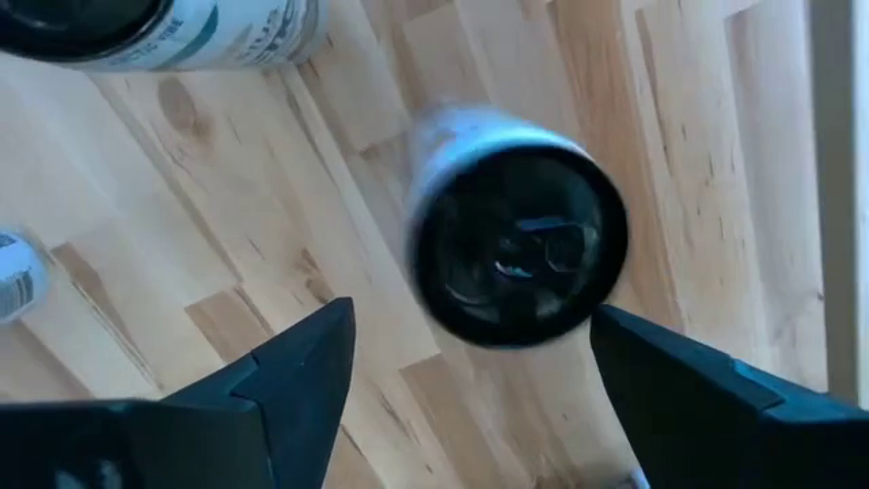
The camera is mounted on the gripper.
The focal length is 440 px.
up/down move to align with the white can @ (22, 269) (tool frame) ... down: 3.9 centimetres
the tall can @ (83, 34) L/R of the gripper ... left
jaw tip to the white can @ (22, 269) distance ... 26.7 centimetres
